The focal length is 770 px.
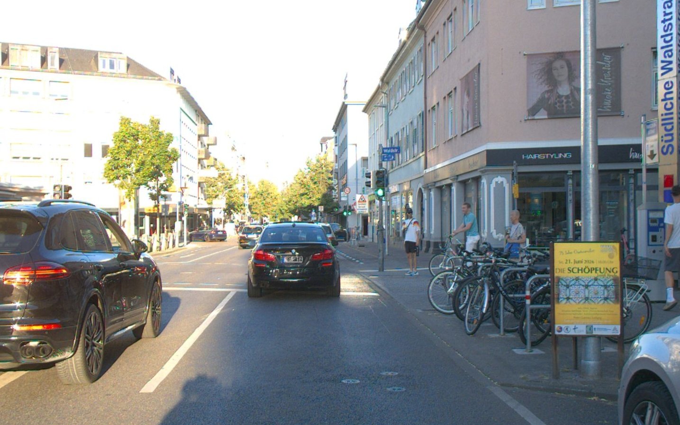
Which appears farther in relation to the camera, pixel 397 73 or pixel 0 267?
pixel 397 73

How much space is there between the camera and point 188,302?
14.5 m

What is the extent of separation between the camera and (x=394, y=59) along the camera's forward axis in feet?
156

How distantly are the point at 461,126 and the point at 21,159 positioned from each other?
59.5 m

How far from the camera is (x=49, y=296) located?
20.3ft

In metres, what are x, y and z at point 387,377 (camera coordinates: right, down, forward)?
(0.48, 1.58, 7.69)

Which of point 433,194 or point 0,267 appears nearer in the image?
point 0,267

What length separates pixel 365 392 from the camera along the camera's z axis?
22.5 feet

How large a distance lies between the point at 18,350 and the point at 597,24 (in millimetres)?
5953

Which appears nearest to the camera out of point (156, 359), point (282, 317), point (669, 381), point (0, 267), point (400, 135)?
point (669, 381)

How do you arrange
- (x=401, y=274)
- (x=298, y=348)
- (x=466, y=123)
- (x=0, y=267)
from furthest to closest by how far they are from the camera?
1. (x=466, y=123)
2. (x=401, y=274)
3. (x=298, y=348)
4. (x=0, y=267)

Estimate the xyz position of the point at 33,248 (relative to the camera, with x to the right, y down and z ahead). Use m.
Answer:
(-2.60, 0.29, 6.41)

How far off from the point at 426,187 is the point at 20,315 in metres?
32.8

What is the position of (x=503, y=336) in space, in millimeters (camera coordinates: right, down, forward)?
(2162, 1553, 10147)

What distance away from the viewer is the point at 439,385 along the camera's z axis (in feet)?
23.9

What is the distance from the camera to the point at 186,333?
411 inches

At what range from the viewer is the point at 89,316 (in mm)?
6924

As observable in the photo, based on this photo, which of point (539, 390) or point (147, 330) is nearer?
point (539, 390)

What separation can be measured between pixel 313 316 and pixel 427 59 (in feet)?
91.6

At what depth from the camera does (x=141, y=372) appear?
7.85 m

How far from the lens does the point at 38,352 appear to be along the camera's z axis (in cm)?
624

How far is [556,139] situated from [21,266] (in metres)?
21.9

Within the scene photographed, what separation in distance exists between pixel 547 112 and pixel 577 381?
1979 centimetres
